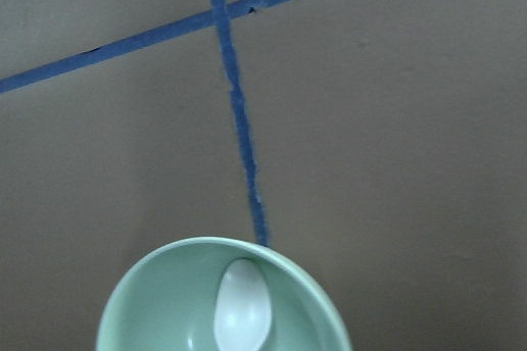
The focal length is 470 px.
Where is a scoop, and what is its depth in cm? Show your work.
Position in the image: (243, 309)
Edges: (214, 335), (267, 335)
Span in the image = 267 - 214 = 53 px
Physical span ≈ 3.0 cm
Distance = focal length · physical span / span in the image = 470 · 3.0 / 53 = 26.6 cm
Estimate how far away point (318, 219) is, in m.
0.270
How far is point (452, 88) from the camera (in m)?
0.250
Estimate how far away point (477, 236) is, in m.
0.246
